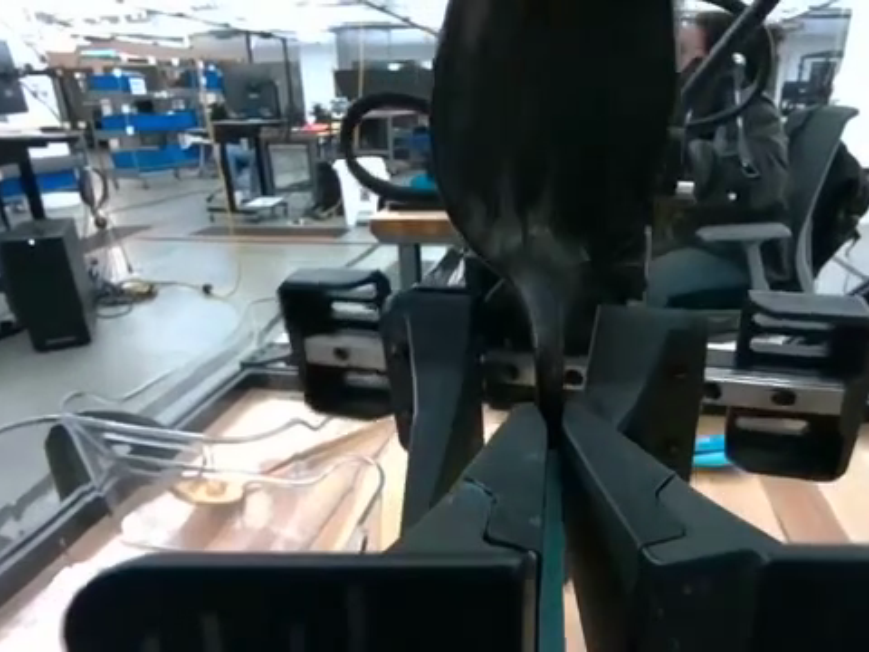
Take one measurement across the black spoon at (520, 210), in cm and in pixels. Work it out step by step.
Real size ≈ 3.6 cm
Edge pixels: (448, 210), (650, 210)
Size in pixels = 650 − 448 = 202 px
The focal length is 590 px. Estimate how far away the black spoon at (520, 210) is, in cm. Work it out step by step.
Distance from the camera = focal length × real size ÷ size in pixels = 590 × 3.6 ÷ 202 = 10.5 cm
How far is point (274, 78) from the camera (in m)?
4.771
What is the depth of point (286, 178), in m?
5.135
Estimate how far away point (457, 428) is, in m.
0.154
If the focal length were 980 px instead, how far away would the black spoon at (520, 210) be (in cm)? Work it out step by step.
Distance from the camera = focal length × real size ÷ size in pixels = 980 × 3.6 ÷ 202 = 17.5 cm
